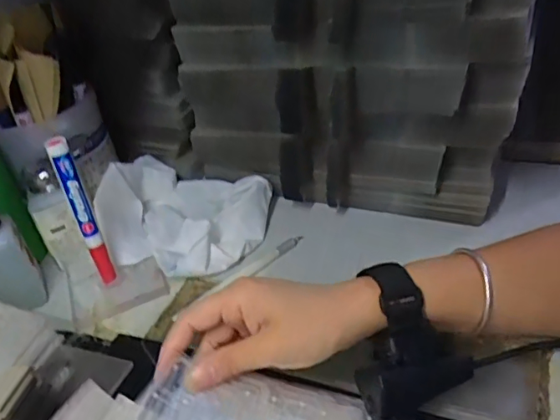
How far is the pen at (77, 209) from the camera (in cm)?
44.6
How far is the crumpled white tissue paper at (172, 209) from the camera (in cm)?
52.6
